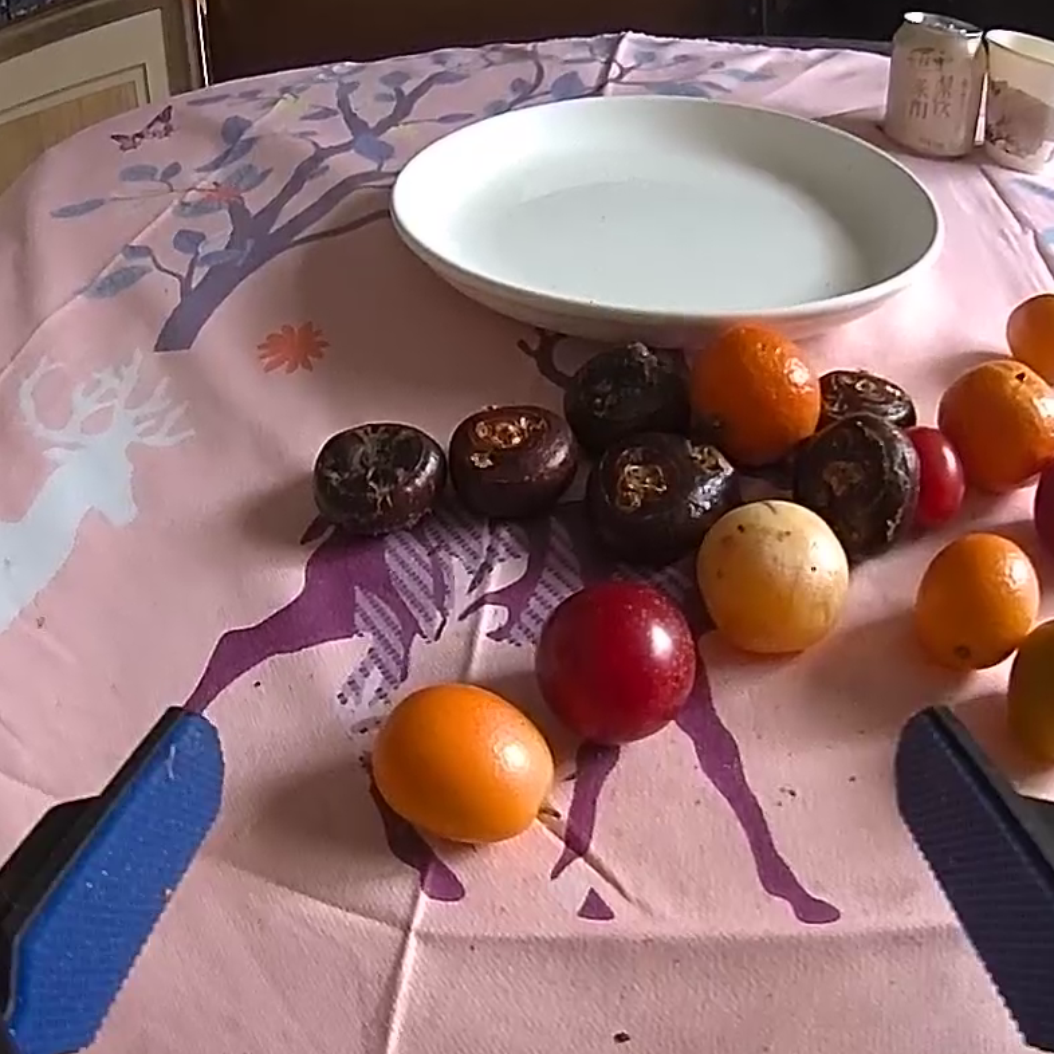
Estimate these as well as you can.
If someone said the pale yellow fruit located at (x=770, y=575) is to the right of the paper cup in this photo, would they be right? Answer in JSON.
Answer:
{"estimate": "no"}
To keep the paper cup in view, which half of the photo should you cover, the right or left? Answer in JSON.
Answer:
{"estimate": "left"}
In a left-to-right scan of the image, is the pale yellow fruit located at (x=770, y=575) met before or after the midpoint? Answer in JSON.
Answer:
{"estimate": "after"}
